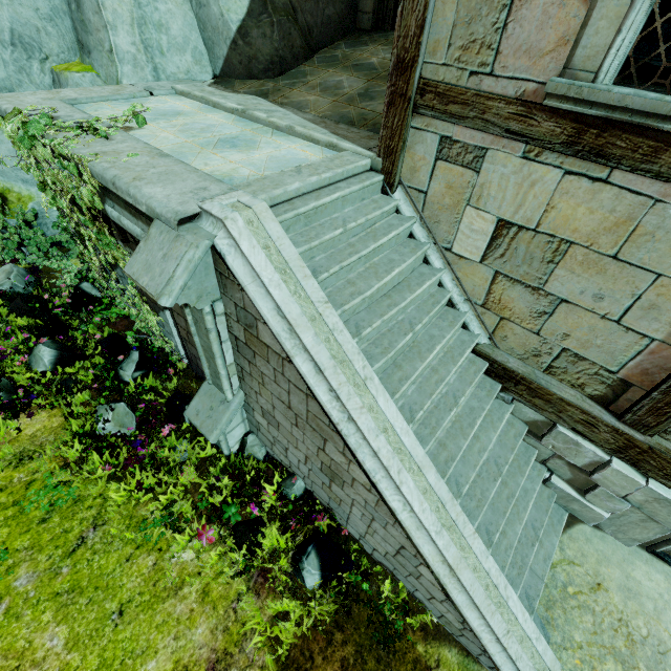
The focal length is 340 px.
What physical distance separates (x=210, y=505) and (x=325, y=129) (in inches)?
226

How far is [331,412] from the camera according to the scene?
3205 mm

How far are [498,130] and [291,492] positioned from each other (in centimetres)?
502

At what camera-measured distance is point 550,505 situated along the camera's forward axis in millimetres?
4715

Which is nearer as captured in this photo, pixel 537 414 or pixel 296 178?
pixel 296 178

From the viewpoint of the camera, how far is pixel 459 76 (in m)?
3.40

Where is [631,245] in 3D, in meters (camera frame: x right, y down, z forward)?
(2.81, -0.85, 3.19)

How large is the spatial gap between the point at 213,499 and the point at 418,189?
16.6ft

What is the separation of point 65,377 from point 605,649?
871 cm

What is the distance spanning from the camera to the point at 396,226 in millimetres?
4305

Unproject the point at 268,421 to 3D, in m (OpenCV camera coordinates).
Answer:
(-0.89, 1.16, 4.50)

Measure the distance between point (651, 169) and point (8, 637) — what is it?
7713mm

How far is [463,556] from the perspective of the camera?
3510 mm

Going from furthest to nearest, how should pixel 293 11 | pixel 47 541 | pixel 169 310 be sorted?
pixel 293 11
pixel 169 310
pixel 47 541

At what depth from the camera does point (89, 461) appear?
4742mm

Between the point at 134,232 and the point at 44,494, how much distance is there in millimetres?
3624

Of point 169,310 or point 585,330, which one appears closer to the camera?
point 585,330

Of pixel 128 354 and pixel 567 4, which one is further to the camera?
pixel 128 354

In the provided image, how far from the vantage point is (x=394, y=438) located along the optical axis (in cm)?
337

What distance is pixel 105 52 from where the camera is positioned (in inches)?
250

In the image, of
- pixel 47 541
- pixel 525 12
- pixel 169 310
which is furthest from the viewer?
pixel 169 310

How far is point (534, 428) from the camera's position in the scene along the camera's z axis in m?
4.74

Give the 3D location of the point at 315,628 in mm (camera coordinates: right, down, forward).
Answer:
(-241, 3461, 3963)
